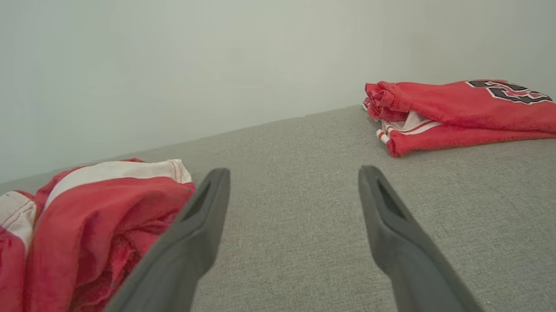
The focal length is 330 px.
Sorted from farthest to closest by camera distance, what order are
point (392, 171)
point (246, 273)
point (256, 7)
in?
point (256, 7), point (392, 171), point (246, 273)

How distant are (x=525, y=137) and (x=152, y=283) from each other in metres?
0.377

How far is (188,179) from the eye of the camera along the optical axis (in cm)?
33.1

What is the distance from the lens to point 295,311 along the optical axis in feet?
0.673

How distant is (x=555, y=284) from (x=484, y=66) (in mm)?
573

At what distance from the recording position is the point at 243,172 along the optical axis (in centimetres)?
36.1

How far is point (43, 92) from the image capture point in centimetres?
63.9

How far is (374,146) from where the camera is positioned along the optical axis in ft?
1.162

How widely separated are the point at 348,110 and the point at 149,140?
1.374 feet

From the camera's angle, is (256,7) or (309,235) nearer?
(309,235)

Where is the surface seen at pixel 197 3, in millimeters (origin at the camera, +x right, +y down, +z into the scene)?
(-137, -264, 579)

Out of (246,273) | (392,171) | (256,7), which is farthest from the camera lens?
(256,7)

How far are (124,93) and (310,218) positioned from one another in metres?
0.516

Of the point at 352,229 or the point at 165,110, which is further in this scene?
the point at 165,110

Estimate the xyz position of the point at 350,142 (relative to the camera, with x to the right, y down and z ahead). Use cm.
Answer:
(8.5, -1.6, 37.5)

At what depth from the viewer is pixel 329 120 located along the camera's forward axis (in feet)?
1.491

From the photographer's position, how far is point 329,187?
30.4 centimetres

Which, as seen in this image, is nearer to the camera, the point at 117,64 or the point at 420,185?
the point at 420,185

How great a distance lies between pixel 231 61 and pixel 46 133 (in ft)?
1.308

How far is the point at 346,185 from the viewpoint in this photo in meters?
0.302

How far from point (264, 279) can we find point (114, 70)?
0.547 meters

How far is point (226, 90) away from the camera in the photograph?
64.1 centimetres

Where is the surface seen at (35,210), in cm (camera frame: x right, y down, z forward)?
(-16.3, 3.7, 22.6)
